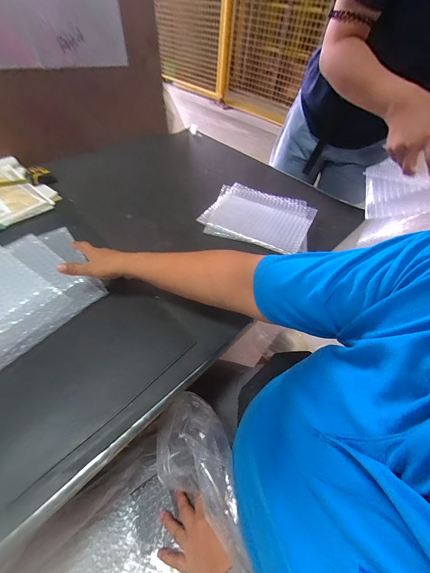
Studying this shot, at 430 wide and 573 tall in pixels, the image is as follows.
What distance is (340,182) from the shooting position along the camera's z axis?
2.608 ft

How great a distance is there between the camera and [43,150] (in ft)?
2.38

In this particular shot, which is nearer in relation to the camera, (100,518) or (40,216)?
(100,518)

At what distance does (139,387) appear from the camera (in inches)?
13.79

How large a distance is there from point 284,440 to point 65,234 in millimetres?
566

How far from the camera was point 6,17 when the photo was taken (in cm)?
56.0

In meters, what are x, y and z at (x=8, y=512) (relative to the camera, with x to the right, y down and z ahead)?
(-0.228, 0.250, 0.260)

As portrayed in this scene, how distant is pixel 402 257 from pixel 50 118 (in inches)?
36.38

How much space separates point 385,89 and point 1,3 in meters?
0.85

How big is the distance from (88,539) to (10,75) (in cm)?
100.3

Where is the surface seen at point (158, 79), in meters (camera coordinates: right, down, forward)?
(-0.204, -0.746, 0.847)

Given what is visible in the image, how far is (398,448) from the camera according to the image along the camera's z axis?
151mm

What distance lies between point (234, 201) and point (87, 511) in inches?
28.60

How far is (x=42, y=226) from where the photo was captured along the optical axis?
53.5 cm

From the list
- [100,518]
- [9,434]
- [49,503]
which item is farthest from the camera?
[100,518]

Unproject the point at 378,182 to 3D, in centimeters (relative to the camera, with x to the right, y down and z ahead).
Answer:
(36.2, -22.9, 51.9)

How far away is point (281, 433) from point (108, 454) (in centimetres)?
22.5

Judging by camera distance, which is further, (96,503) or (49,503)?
(96,503)

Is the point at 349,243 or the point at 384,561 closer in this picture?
the point at 384,561

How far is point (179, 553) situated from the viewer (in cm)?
34.7

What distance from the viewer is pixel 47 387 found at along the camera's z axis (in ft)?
1.12

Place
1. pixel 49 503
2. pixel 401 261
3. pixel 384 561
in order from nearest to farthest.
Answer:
pixel 384 561 → pixel 401 261 → pixel 49 503

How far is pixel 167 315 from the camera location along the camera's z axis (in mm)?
432
